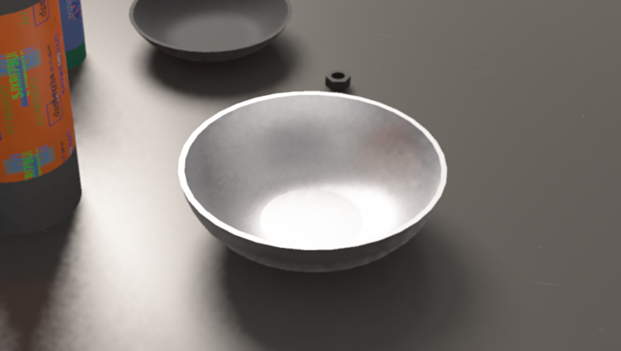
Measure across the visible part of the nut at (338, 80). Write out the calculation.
Actual size ≈ 1.8 cm
Opposite edges: (325, 80), (350, 80)
Size in pixels = 350 - 325 = 25 px
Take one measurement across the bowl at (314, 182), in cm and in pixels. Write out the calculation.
Actual size ≈ 15.5 cm
Opposite edges: (181, 182), (445, 182)
Size in pixels = 445 - 181 = 264 px
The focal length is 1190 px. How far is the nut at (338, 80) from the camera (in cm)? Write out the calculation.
Distance from the camera = focal length · actual size / size in pixels = 1190 · 1.8 / 25 = 85.7 cm
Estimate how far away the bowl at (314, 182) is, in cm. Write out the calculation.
Distance from the camera = focal length · actual size / size in pixels = 1190 · 15.5 / 264 = 69.9 cm
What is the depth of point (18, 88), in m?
0.670
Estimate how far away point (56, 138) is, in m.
0.707
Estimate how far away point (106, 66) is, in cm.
88.7
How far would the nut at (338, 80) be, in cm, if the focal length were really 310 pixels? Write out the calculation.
Distance from the camera = focal length · actual size / size in pixels = 310 · 1.8 / 25 = 22.3 cm
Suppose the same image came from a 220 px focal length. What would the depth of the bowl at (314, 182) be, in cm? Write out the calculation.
Distance from the camera = focal length · actual size / size in pixels = 220 · 15.5 / 264 = 12.9 cm
